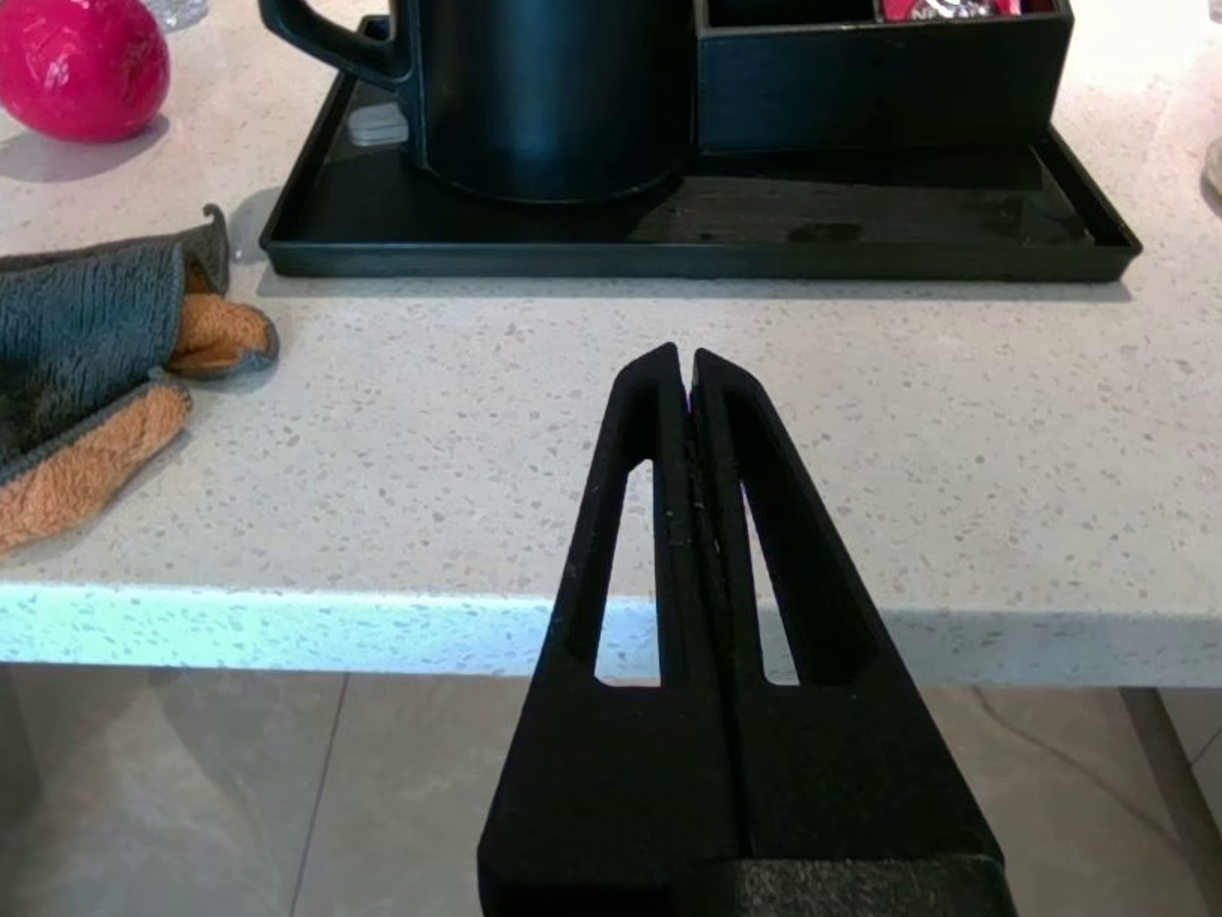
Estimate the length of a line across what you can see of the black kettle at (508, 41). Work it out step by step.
True span ≈ 17.2 cm
Endpoints: (289, 41), (693, 41)
Apparent span = 693 - 289 = 404 px
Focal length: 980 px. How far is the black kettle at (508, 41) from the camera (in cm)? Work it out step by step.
Distance from the camera = focal length × true span / apparent span = 980 × 17.2 / 404 = 41.7 cm
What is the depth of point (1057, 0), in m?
0.433
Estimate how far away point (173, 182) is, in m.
0.465
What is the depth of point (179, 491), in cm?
32.3
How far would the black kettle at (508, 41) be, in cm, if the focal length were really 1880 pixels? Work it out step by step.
Distance from the camera = focal length × true span / apparent span = 1880 × 17.2 / 404 = 80.0 cm
